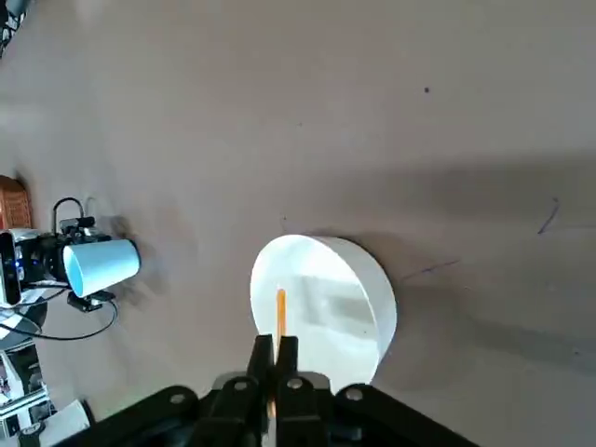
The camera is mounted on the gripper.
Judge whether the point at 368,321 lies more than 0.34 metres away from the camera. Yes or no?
No
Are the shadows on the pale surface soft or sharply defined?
They are soft.
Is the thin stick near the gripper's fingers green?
No, it is orange.
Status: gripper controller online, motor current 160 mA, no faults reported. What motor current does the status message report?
160 mA
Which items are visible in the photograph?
A white round container, a thin orange stick, a black gripper, a light blue cylindrical object, a brown object and some black equipment with cables are visible on or around a pale surface.
